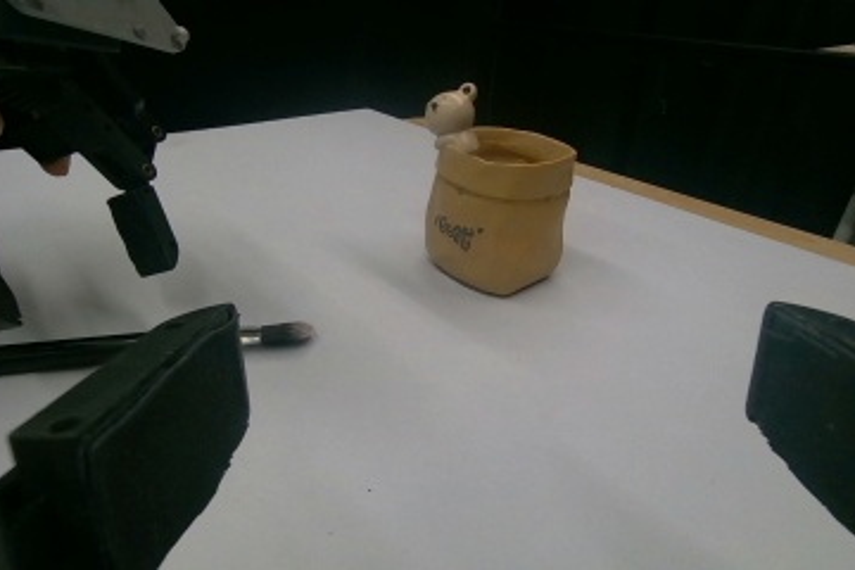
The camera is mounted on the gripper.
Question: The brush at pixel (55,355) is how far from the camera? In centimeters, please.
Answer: 22.4 centimeters

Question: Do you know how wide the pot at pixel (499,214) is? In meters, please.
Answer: 0.076 meters

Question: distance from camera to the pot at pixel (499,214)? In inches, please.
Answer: 10.7 inches

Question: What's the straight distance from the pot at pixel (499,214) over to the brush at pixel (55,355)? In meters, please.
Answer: 0.215 meters

